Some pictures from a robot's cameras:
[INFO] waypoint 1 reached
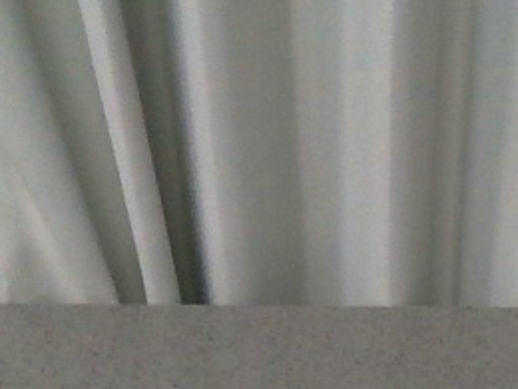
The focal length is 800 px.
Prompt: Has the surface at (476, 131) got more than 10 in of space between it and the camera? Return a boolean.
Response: True

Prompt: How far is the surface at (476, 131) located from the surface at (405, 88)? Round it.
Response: Estimated: 3 in.

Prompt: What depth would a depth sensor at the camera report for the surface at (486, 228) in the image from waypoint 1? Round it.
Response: Roughly 27 in from the viewpoint.

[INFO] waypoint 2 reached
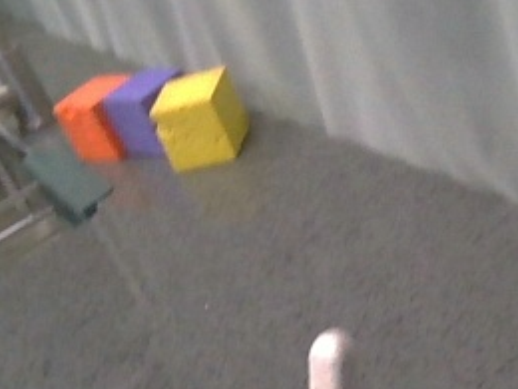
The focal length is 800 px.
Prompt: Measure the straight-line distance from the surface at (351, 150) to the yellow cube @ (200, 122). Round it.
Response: Best guess: 5 in.

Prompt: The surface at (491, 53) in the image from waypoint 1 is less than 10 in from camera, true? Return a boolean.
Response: False

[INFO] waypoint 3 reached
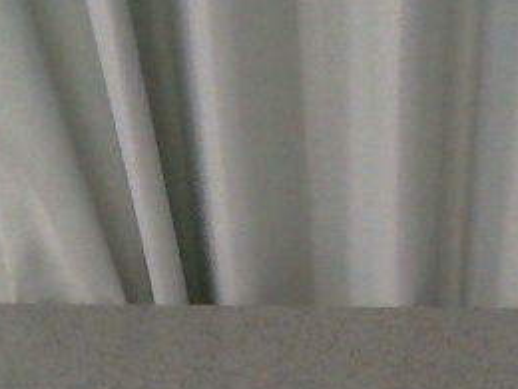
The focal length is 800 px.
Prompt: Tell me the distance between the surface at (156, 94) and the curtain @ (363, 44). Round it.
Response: Estimated: 7 in.

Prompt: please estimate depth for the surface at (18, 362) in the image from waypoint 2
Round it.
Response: I'd say 22 in.

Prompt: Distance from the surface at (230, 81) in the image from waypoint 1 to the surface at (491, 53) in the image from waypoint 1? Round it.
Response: Straight line: 8 in.

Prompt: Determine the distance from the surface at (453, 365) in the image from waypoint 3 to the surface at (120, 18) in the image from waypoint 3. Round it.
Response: Straight line: 14 in.

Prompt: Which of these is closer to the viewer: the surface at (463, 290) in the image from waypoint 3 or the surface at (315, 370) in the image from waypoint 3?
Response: The surface at (315, 370) in the image from waypoint 3 is in front.

